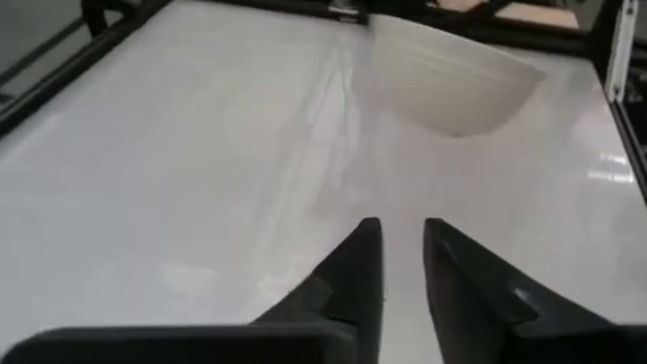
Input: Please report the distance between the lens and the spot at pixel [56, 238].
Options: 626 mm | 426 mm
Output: 426 mm
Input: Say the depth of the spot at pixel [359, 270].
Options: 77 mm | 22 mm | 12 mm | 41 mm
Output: 77 mm
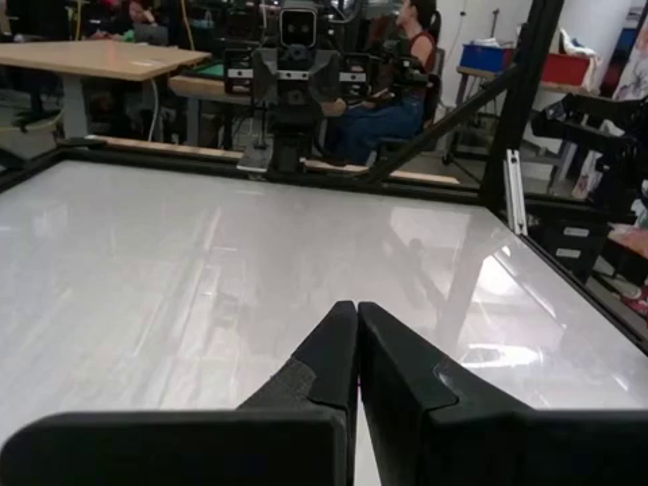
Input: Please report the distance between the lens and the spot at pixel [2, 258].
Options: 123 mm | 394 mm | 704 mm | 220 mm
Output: 394 mm
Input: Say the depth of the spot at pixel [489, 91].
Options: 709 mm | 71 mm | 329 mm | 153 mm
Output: 709 mm
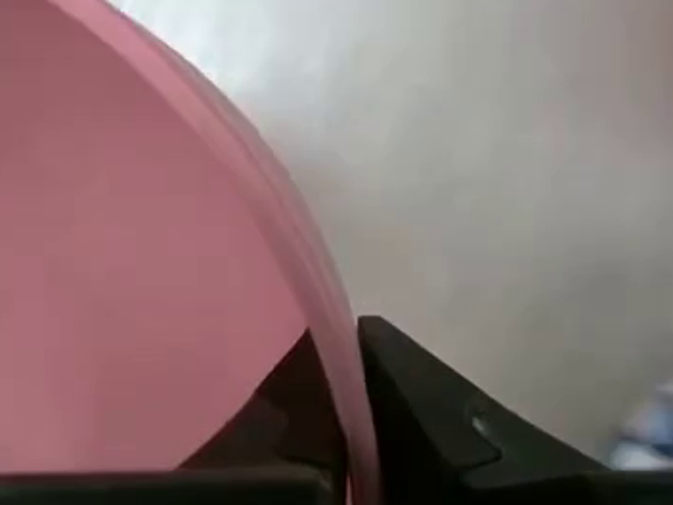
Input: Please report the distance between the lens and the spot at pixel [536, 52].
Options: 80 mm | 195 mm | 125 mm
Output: 195 mm
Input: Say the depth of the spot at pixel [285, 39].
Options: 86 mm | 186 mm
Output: 186 mm
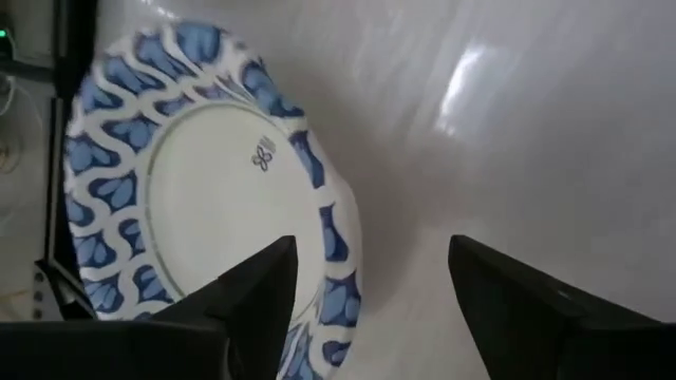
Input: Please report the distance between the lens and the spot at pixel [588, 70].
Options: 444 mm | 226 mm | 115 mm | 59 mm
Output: 115 mm
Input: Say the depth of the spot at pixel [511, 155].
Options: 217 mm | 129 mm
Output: 129 mm
